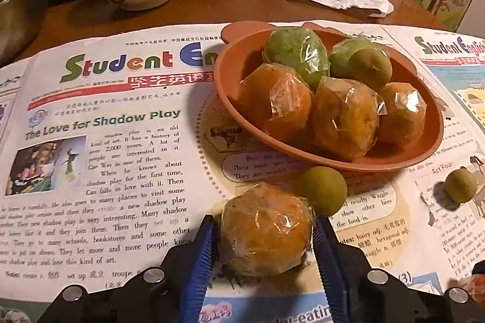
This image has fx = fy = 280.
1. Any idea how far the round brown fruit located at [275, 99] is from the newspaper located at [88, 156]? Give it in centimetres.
Straight line: 11.0 cm.
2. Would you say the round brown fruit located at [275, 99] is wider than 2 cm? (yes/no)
yes
